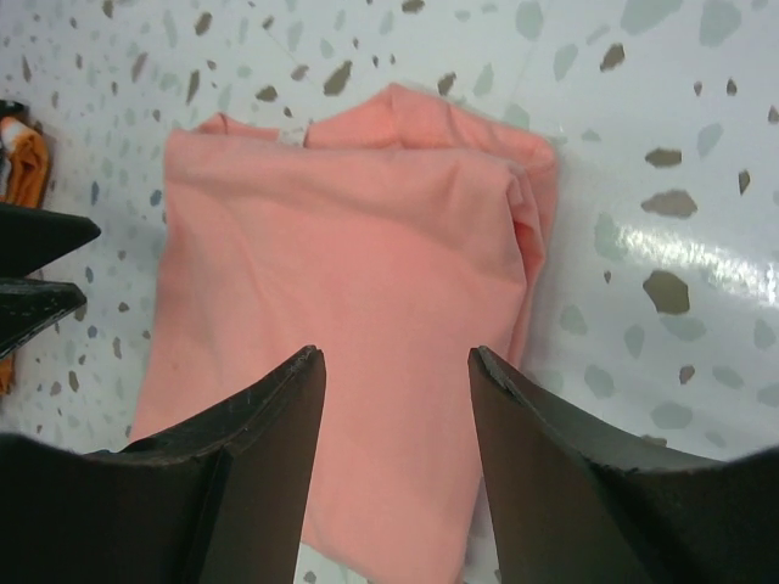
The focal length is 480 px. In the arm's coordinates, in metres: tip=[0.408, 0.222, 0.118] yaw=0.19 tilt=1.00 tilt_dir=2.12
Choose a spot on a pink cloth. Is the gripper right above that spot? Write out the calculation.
Pink cloth: at (385, 242)
Going straight down, the gripper lands at: (499, 341)
Offset right in the image ≈ -0.052 m
Offset up in the image ≈ 0.051 m
Image right, in the arm's axes = (cos(yaw), sin(yaw)) = (cos(0.19), sin(0.19)) = (0.982, 0.189)
Image up, in the arm's axes = (-sin(yaw), cos(yaw)) = (-0.189, 0.982)
Move = offset right × image right + offset up × image up = -0.052 × (0.982, 0.189) + 0.051 × (-0.189, 0.982) = (-0.061, 0.040) m
New position = tip + move = (0.408, 0.222) + (-0.061, 0.040) = (0.347, 0.262) m
Length of the move = √((-0.061)² + 0.040²) = 0.073 m
Lined up (within 0.02 m)? 0.073 ≥ 0.02, so no
